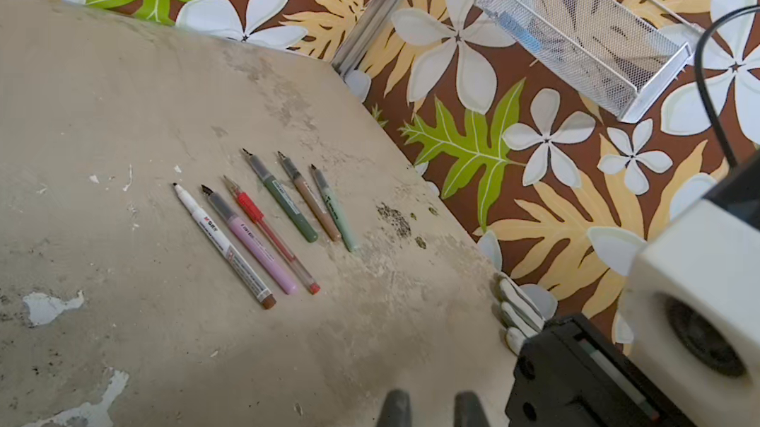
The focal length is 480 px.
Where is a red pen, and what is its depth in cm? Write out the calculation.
Position in the image: (242, 197)
Edge pixels: (224, 177), (318, 292)
Apparent span = sqrt((318 - 224)^2 + (292 - 177)^2) = 149 px
Physical span ≈ 13.8 cm
Depth = focal length * physical span / apparent span = 480 * 13.8 / 149 = 44.5 cm
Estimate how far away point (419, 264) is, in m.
0.59
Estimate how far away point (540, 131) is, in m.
0.76
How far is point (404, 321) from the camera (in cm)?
49.0
